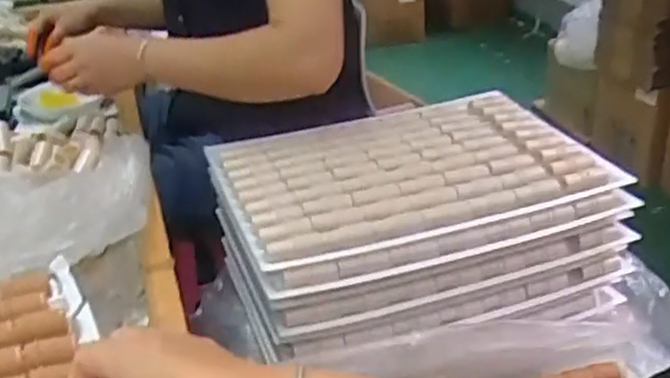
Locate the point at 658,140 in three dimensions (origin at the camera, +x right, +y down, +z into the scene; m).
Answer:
(1.038, -0.155, 2.265)

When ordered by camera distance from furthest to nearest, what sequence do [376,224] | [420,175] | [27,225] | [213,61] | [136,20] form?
[136,20]
[213,61]
[420,175]
[376,224]
[27,225]

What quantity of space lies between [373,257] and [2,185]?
369mm

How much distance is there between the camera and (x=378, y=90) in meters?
1.788

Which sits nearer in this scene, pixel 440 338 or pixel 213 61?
pixel 440 338

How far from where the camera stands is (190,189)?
1046 mm

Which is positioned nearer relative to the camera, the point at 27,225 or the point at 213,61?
the point at 27,225

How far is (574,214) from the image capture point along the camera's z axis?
0.815 meters

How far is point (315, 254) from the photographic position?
2.367ft

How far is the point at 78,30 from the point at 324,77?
0.510 m

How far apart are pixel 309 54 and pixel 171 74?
0.627 ft

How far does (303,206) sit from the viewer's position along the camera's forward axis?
779 millimetres

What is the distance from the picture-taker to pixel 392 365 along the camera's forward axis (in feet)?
2.502

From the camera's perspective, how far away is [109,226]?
0.656 meters

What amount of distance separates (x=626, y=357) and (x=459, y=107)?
0.398 metres

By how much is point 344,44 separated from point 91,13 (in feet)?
1.653

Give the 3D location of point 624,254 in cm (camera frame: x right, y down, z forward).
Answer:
(36.6, 8.2, 89.1)

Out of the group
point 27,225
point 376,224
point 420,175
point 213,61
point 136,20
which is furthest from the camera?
point 136,20

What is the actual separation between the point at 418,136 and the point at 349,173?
5.47 inches

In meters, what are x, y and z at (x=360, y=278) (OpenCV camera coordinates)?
(0.026, 0.093, 0.738)

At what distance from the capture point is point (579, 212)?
0.815 m

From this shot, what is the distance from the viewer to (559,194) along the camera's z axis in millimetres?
810
